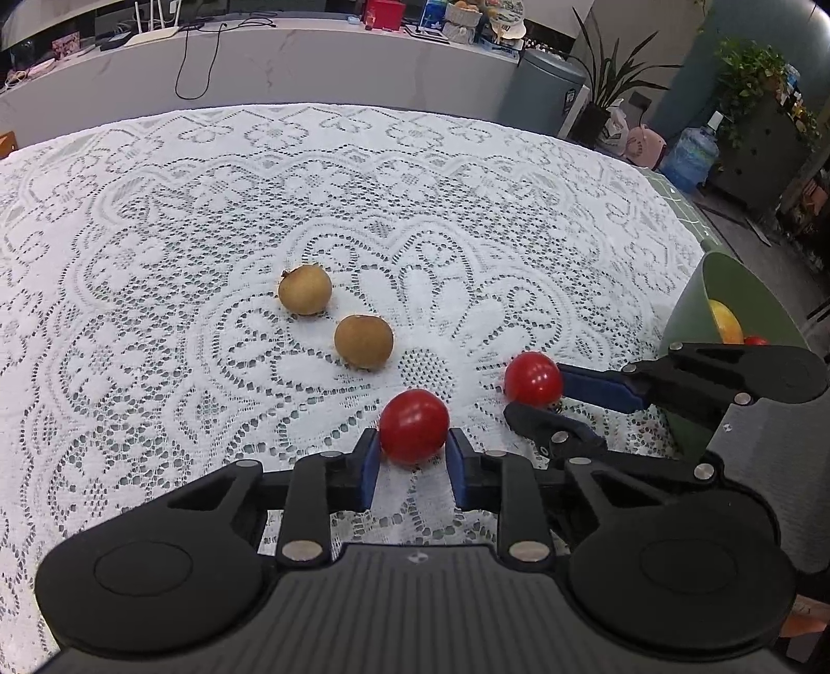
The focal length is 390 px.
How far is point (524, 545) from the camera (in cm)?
6.2
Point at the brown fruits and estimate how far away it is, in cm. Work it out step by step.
Position in the image: (305, 290)
Edges: (277, 290), (332, 290)
Apparent size = 332 - 277 = 55 px
True size: about 2.8 cm
Depth = focal length * true size / apparent size = 390 * 2.8 / 55 = 19.9 cm
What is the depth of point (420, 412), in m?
0.15
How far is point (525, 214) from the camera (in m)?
0.31
